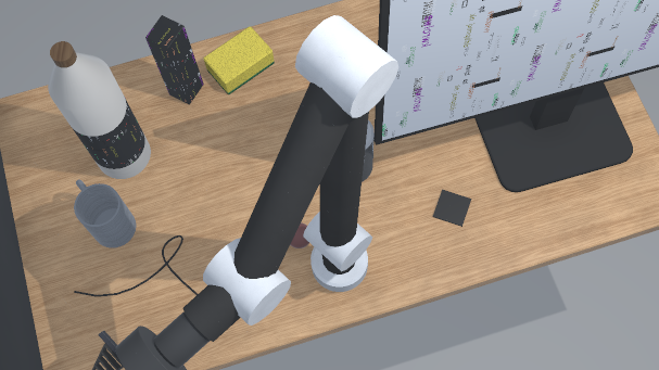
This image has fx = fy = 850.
- camera range to the monitor seen at [567, 40]: 1.10 metres
- the tile seen at [452, 207] vs the spot at [508, 335] closest: the tile seen at [452, 207]
- sensor-to-mug seen at [101, 209] distance: 1.33 metres
- the spot at [132, 137] z distance from camera: 1.29 metres
- the spot at [307, 106] z distance from camera: 0.80 metres
- distance from camera to the spot at [372, 365]: 1.99 metres
- the spot at [169, 78] z-depth: 1.36 metres
